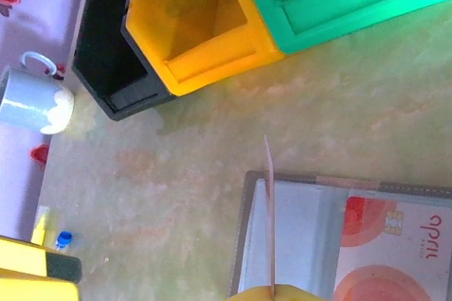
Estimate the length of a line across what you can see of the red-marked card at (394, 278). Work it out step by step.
Real span ≈ 5.4 cm
Endpoints: (336, 272), (446, 284)
Apparent span = √((446 − 336)² + (284 − 272)²) = 111 px
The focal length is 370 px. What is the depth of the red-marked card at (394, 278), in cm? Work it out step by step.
Distance from the camera = focal length × real span / apparent span = 370 × 5.4 / 111 = 18.0 cm
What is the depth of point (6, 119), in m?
0.538
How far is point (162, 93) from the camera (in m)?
0.318
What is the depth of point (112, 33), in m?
0.394
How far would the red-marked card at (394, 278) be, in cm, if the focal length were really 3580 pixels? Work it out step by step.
Distance from the camera = focal length × real span / apparent span = 3580 × 5.4 / 111 = 174.2 cm
